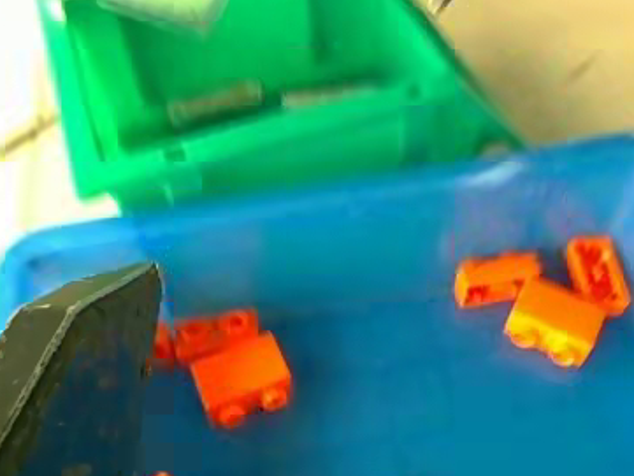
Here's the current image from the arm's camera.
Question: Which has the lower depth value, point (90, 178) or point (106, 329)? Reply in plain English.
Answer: Point (106, 329) is nearer.

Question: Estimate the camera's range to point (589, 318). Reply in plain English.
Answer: Estimated at 24.7 cm.

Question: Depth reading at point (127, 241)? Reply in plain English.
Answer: The depth is 22.7 cm.

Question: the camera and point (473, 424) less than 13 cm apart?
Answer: No

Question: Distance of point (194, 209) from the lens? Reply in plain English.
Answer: Roughly 23.2 cm.

